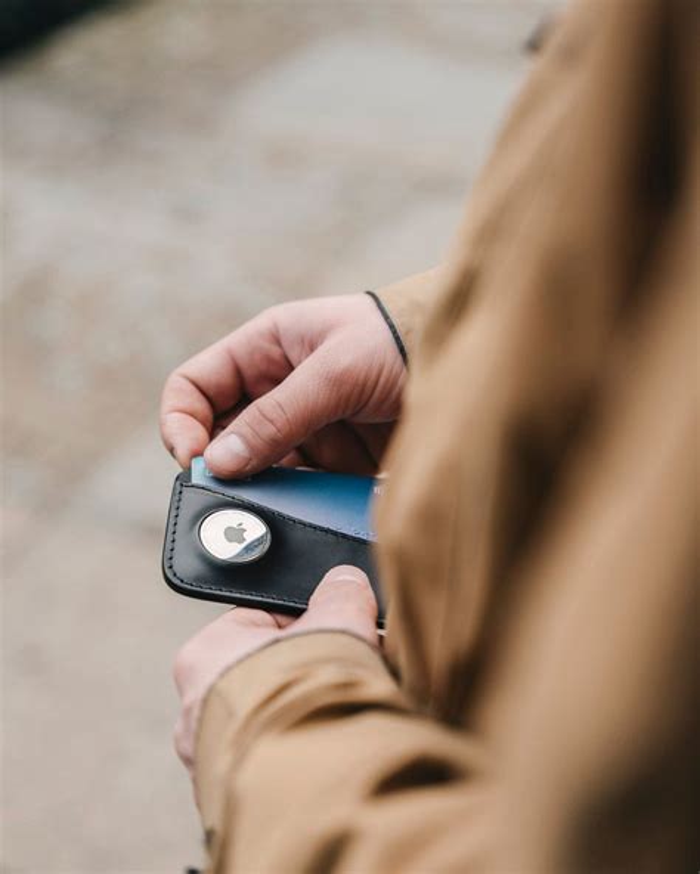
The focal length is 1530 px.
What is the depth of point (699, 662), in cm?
38.5
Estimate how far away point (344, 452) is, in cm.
74.3
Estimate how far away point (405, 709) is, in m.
0.47
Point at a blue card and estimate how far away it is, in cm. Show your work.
Pixel: (304, 495)
Endpoints: (191, 473), (371, 508)
Apparent span = sqrt((371 - 191)^2 + (508 - 473)^2) = 183 px
Actual span ≈ 7.9 cm
Distance = focal length * actual span / apparent span = 1530 * 7.9 / 183 = 66.0 cm
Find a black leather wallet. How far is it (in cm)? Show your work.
Pixel: (251, 551)
Endpoints: (166, 533), (375, 575)
Apparent span = sqrt((375 - 166)^2 + (575 - 533)^2) = 213 px
Actual span ≈ 8.7 cm
Distance = focal length * actual span / apparent span = 1530 * 8.7 / 213 = 62.5 cm
